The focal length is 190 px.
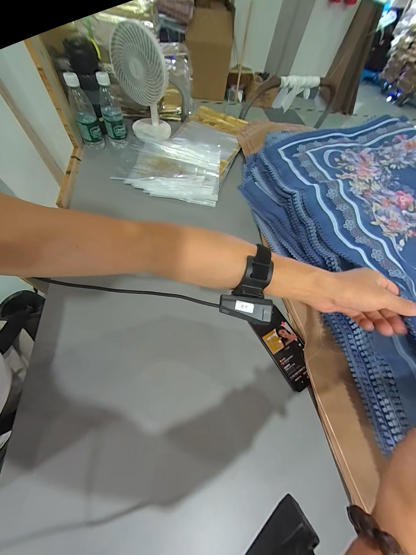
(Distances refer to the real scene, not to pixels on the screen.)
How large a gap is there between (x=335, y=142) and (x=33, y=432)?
959 mm

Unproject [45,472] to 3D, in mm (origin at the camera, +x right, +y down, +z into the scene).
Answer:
(-244, 292, 283)

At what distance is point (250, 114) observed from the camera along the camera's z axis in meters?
0.841

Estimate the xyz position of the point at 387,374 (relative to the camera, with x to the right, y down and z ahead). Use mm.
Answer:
(262, 141, 275)

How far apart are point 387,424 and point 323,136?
0.691 metres

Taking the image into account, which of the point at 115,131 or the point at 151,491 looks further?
the point at 115,131

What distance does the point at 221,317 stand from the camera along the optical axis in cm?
41.2

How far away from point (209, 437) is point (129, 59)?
91.1cm

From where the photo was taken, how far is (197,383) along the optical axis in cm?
36.0

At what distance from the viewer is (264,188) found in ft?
1.871

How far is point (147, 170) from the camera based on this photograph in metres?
0.593

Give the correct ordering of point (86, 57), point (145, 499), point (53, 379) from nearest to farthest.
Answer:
point (145, 499) → point (53, 379) → point (86, 57)

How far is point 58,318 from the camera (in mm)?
378

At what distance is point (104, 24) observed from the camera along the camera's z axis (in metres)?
0.488

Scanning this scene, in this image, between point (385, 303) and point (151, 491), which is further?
point (151, 491)

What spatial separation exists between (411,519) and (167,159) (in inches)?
31.12

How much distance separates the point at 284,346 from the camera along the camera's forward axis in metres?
0.398

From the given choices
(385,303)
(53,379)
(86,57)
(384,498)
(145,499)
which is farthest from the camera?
(86,57)

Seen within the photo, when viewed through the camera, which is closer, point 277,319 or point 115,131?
point 277,319

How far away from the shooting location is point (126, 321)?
398 mm

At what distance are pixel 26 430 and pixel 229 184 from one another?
73.8 centimetres

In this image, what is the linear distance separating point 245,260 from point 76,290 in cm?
35.9

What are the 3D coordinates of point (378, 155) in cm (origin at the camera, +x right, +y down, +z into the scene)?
(47.7, -34.1, 52.9)
